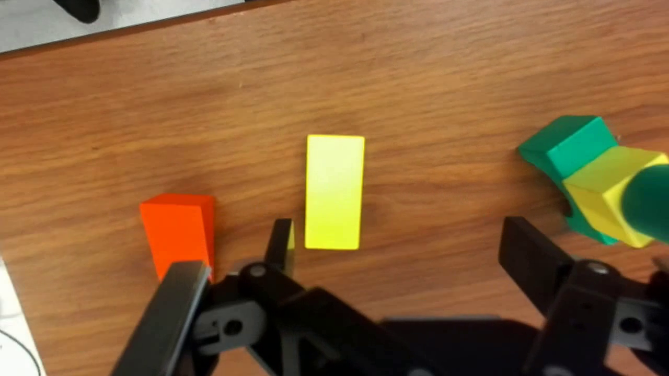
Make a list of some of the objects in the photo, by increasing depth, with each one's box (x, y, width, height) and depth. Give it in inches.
- green cylinder block: [622, 164, 47, 79], 5.6 in
- yellow cube block: [563, 146, 106, 102], 6.3 in
- green arch block: [519, 116, 98, 128], 6.9 in
- orange block: [140, 194, 74, 86], 7.5 in
- yellow rectangular block: [305, 135, 60, 115], 7.6 in

